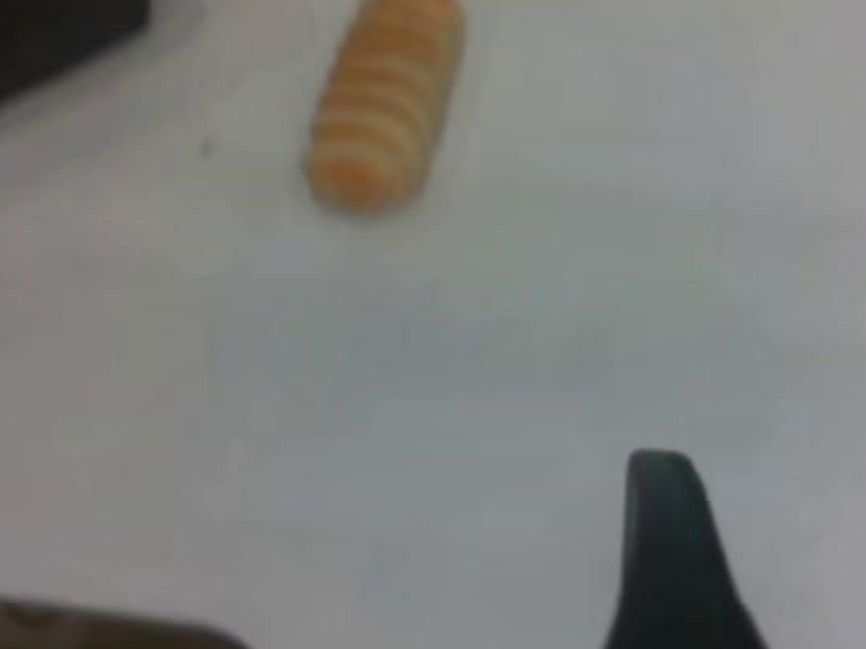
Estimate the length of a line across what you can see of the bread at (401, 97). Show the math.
True size: about 6.1 cm
Opposite edges: (331, 77), (443, 109)
Size in the image = sqrt((443 - 331)^2 + (109 - 77)^2) = 116 px
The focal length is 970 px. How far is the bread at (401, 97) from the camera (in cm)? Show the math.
Distance = focal length * true size / size in the image = 970 * 6.1 / 116 = 51.0 cm
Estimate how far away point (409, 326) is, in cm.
48.5
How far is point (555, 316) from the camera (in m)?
0.48
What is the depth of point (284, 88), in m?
0.56
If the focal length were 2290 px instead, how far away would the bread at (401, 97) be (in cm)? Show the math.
Distance = focal length * true size / size in the image = 2290 * 6.1 / 116 = 120.4 cm
